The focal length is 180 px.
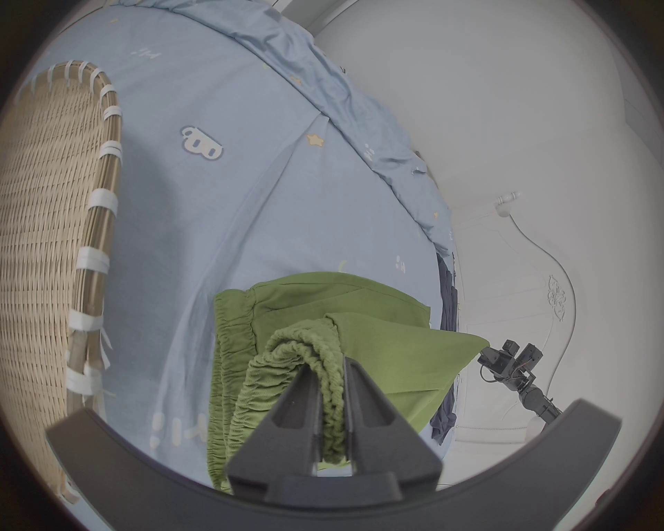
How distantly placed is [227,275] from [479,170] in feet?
6.01

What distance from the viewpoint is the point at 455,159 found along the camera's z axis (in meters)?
1.19

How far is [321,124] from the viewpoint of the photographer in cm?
29.9

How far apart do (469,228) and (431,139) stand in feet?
2.49

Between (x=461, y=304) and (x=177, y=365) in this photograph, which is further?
(x=461, y=304)

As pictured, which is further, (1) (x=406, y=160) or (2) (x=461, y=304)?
(2) (x=461, y=304)

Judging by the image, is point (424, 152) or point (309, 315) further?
point (424, 152)

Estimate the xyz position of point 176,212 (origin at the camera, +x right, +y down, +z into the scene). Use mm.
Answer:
(-126, -43, 115)

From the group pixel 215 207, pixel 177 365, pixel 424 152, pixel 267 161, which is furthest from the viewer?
pixel 424 152

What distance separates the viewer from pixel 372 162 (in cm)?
39.2

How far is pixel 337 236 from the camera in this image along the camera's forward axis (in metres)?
0.25

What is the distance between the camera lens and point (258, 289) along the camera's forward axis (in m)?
0.14

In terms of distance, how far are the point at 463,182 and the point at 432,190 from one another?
1.01 meters

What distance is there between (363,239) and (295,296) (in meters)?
0.17

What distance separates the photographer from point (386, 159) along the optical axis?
1.352 ft

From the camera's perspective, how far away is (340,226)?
0.26 meters

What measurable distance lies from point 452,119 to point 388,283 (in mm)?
1470

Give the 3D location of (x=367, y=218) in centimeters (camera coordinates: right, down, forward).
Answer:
(6.8, -8.9, 32.6)

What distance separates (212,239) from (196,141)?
110 mm

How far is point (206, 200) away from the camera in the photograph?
135 mm

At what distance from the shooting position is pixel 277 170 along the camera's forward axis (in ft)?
0.65

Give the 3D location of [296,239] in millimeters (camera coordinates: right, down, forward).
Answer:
(-39, -30, 199)

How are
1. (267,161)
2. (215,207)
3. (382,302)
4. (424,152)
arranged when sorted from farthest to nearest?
(424,152), (382,302), (267,161), (215,207)
